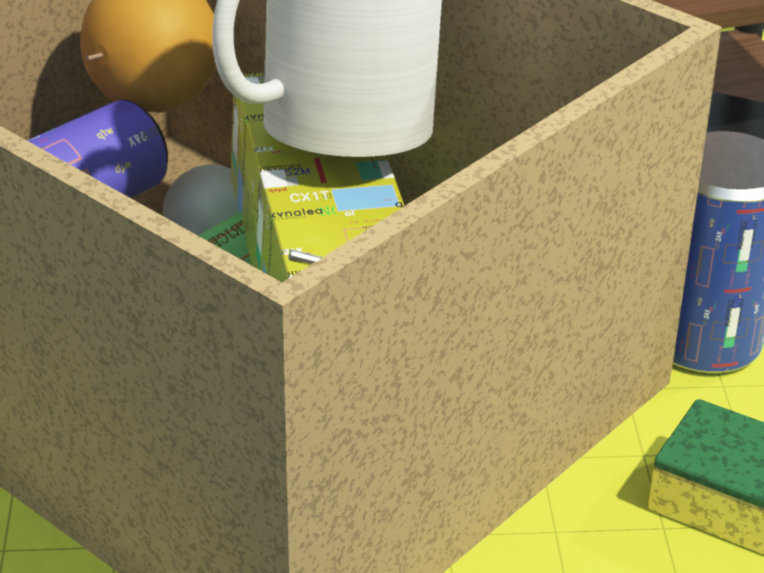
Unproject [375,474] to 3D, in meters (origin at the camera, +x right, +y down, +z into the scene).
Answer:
(-0.003, 0.081, 0.752)

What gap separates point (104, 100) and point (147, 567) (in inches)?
14.97

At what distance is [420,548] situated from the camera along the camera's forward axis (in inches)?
32.02

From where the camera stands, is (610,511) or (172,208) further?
(172,208)

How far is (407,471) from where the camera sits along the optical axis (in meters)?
0.77

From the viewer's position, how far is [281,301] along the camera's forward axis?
0.65m

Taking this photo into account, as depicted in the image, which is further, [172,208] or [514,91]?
[172,208]

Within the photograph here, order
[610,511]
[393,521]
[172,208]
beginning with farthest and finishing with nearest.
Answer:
[172,208] → [610,511] → [393,521]

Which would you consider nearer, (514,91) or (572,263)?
(572,263)

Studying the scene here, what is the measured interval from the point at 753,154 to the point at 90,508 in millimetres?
391

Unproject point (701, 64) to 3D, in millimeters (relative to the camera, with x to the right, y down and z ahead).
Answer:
(152, -106, 830)

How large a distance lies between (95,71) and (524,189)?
0.34 m

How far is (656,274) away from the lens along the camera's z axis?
0.89m

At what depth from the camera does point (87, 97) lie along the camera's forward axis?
108.4 centimetres

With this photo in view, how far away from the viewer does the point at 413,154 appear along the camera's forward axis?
1003mm

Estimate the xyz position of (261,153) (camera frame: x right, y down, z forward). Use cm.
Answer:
(-6.2, -6.8, 88.9)

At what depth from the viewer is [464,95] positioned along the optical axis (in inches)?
37.55

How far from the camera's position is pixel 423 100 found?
0.86 m

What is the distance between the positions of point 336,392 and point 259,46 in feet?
1.33

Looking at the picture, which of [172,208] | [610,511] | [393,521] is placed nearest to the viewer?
[393,521]

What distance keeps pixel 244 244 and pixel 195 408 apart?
0.23 meters

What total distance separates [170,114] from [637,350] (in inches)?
15.40

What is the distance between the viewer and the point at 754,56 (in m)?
1.24
